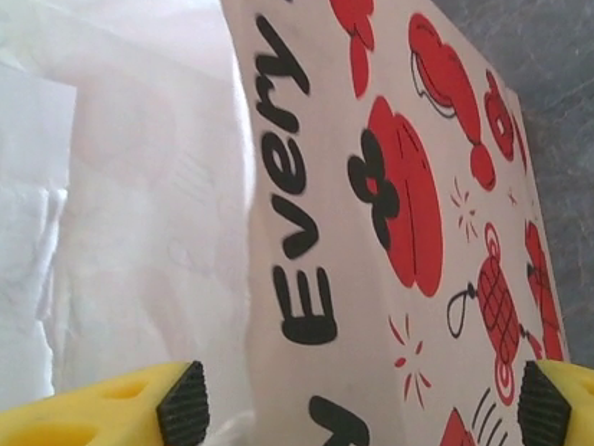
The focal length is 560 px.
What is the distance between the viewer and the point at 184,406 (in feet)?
0.30

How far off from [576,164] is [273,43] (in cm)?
24.8

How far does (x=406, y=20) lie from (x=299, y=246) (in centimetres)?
10.4

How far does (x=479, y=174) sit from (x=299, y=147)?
0.394 feet

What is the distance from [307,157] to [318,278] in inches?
0.91

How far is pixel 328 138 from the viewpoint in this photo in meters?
0.12

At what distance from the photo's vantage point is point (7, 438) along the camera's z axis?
2.90 inches

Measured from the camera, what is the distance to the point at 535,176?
12.18 inches

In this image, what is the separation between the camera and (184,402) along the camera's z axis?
90mm

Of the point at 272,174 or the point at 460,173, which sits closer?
the point at 272,174

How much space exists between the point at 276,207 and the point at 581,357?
25.4 centimetres

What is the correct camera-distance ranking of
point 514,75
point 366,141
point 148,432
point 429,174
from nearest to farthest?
point 148,432, point 366,141, point 429,174, point 514,75

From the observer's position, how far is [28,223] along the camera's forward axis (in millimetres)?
205

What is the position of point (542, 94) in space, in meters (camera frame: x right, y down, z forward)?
(0.144, -0.075, 0.311)

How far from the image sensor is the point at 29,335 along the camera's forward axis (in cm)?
20.2

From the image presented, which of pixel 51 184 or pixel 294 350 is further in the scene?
pixel 51 184

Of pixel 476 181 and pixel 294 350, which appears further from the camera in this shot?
pixel 476 181

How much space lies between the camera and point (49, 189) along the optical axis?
0.698 ft

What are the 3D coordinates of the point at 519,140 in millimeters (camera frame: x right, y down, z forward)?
(119, -44, 287)

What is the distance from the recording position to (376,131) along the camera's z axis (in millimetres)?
136

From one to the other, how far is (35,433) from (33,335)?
0.14 meters

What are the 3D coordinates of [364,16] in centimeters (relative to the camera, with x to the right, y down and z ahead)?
(1.8, -5.5, 14.5)

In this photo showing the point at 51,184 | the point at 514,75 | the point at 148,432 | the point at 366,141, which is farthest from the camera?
the point at 514,75
